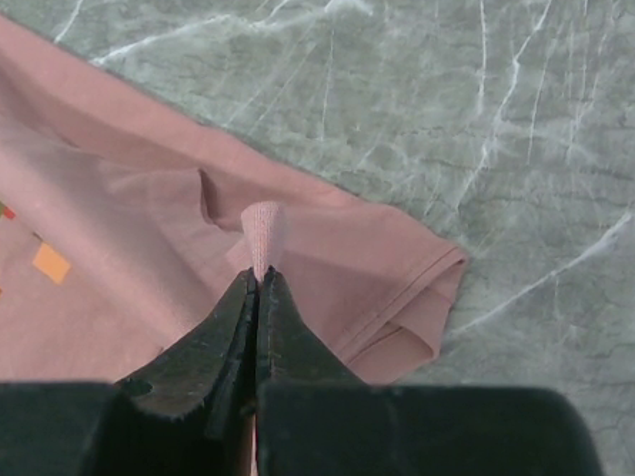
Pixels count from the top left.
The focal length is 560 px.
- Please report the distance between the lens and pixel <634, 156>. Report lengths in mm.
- 263 millimeters
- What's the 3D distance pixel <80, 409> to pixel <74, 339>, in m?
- 0.275 meters
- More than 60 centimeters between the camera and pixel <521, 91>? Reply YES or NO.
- NO
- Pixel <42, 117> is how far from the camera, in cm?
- 28.7 centimeters
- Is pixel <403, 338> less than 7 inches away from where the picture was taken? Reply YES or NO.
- NO
